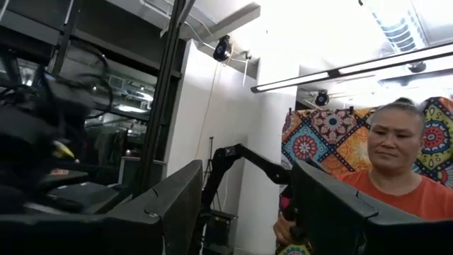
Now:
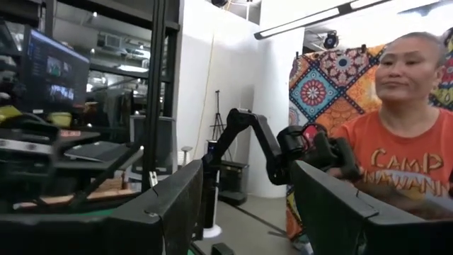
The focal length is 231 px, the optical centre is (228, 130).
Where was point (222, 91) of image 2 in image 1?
[216, 137]
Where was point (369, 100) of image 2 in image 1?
[358, 159]
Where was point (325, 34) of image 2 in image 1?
[316, 92]
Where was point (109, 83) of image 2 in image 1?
[105, 121]
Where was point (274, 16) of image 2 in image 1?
[271, 74]
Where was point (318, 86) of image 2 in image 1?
[310, 142]
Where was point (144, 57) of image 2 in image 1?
[143, 98]
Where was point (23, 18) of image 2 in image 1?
[35, 57]
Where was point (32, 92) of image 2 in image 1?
hidden
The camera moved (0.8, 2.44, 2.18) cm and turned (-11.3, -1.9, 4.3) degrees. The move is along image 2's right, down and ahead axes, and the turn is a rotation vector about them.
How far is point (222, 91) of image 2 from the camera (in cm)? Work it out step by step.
Same point in image 1: (216, 137)
Lens distortion: small
With the camera's turn undone = (216, 137) rotated by (11.3, 1.9, -4.3) degrees = (222, 92)
Disparity in y = 92 - 91 = 1 px, too small to triangulate
Depth ≈ 369.4 cm
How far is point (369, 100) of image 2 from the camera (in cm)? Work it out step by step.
Same point in image 1: (358, 159)
Lens distortion: small
With the camera's turn undone = (358, 159) rotated by (11.3, 1.9, -4.3) degrees = (368, 103)
Disparity in y = 103 - 100 = 3 px, too small to triangulate
Depth ≈ 170.6 cm
